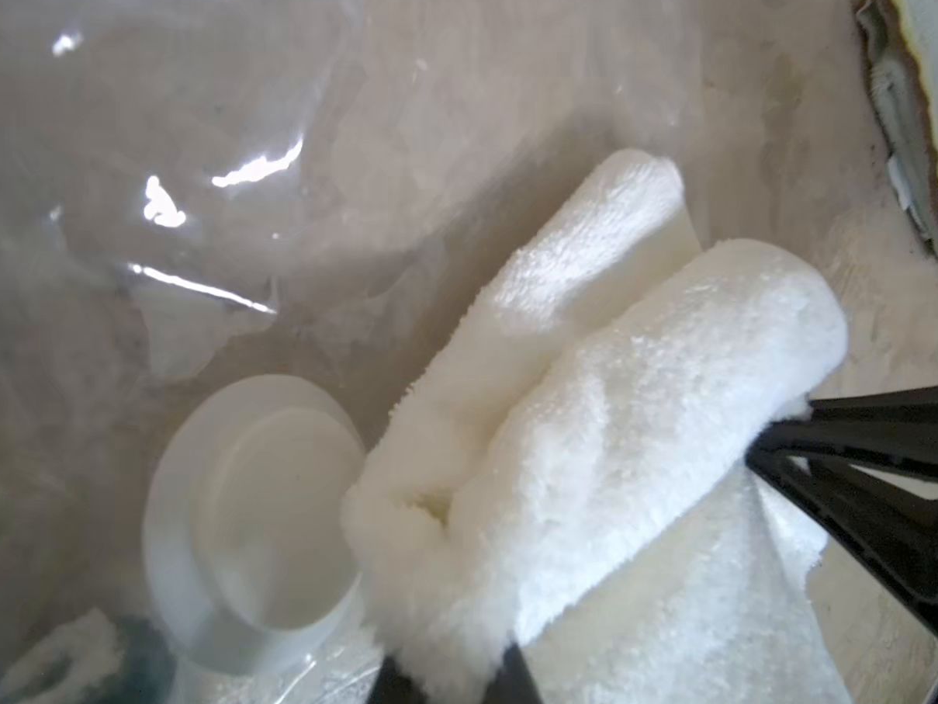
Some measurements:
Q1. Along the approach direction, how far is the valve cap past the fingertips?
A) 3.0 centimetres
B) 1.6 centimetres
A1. A

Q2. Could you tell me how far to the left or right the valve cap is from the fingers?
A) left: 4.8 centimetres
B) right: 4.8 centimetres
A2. A

